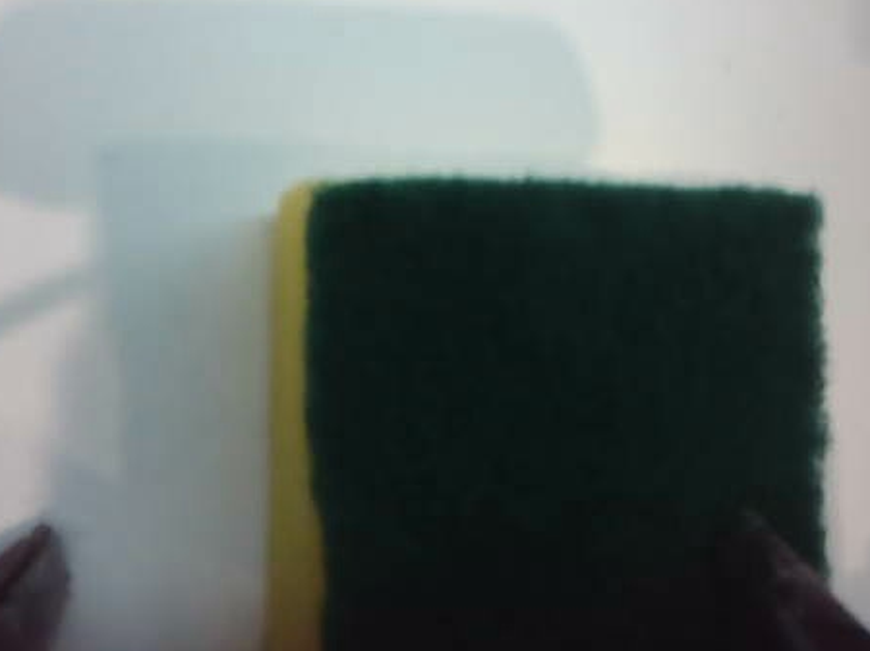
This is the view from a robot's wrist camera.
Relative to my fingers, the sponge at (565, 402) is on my right.
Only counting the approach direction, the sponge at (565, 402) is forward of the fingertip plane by 1 cm.
